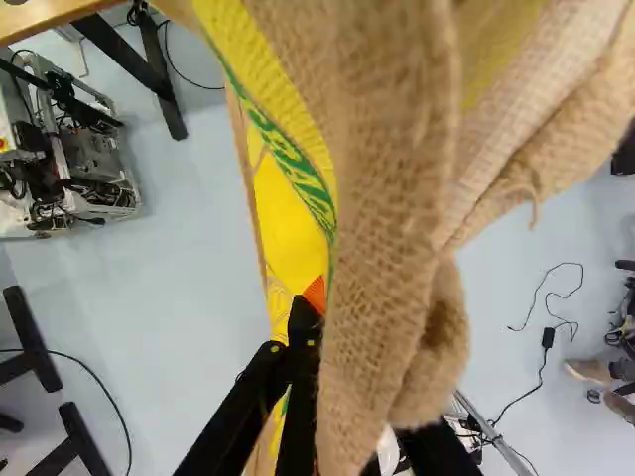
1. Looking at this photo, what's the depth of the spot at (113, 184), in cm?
97.0
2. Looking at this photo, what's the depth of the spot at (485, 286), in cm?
128.5
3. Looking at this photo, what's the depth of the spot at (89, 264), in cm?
114.2
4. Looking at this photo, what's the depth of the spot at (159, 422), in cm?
123.6
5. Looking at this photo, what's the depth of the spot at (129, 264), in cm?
115.6
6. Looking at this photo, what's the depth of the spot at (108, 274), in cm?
115.3
